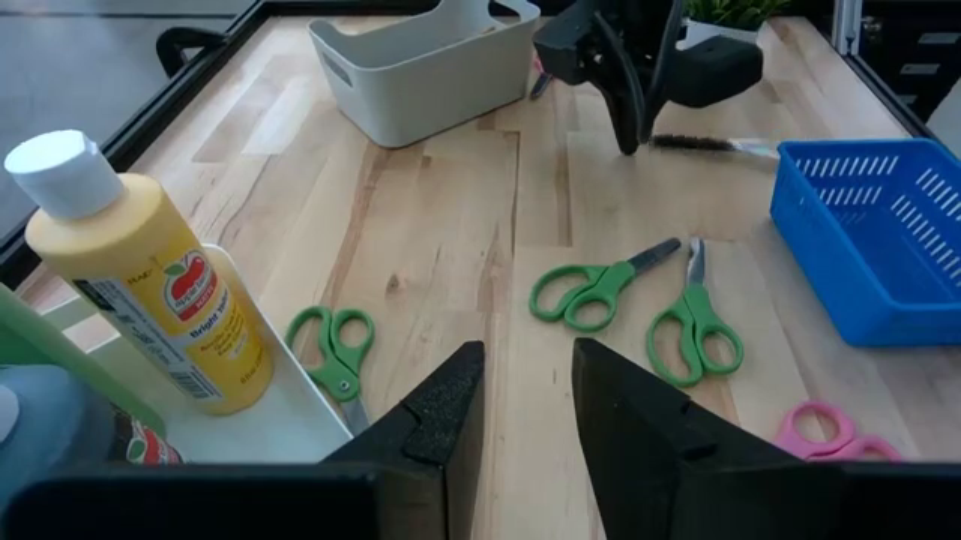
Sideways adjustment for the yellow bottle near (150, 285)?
5.8 in left

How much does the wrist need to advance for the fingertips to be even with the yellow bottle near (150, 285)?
Around 3.4 in

